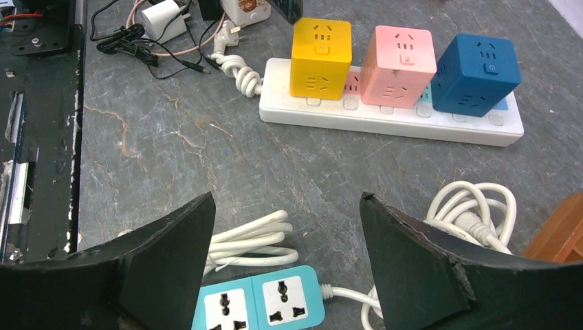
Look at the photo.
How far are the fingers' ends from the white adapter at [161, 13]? About 13.7 inches
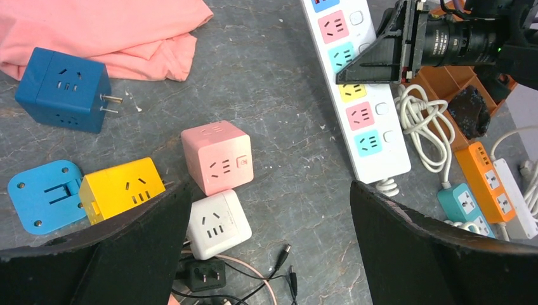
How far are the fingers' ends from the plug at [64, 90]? About 9.3 inches
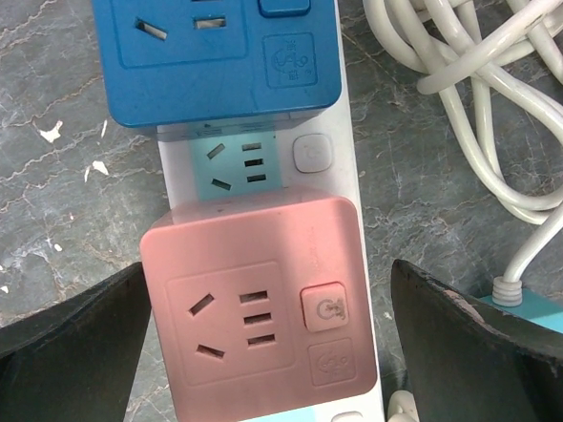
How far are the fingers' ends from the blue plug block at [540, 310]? About 5.4 inches
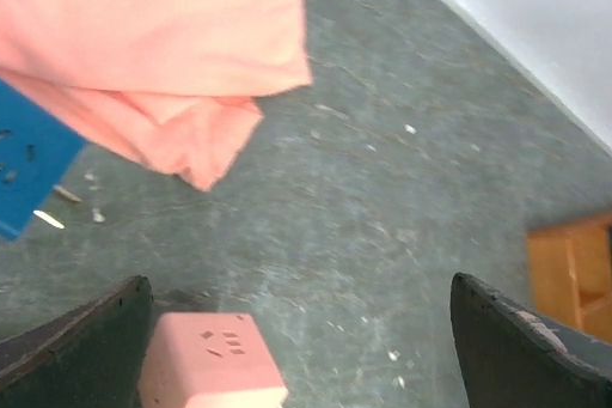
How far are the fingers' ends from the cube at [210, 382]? About 5.3 inches
